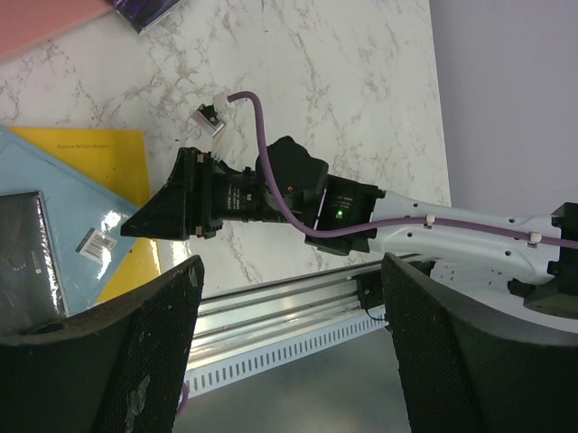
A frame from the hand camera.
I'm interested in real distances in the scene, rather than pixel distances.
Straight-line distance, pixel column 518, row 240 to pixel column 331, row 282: 367 millimeters.
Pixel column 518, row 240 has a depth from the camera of 339 millimeters.
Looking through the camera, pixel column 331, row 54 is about 700 millimeters away.
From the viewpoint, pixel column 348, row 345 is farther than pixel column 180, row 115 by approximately 149 millimeters.
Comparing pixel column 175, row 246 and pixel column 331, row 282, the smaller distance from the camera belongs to pixel column 175, row 246.
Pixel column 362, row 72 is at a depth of 747 millimeters.
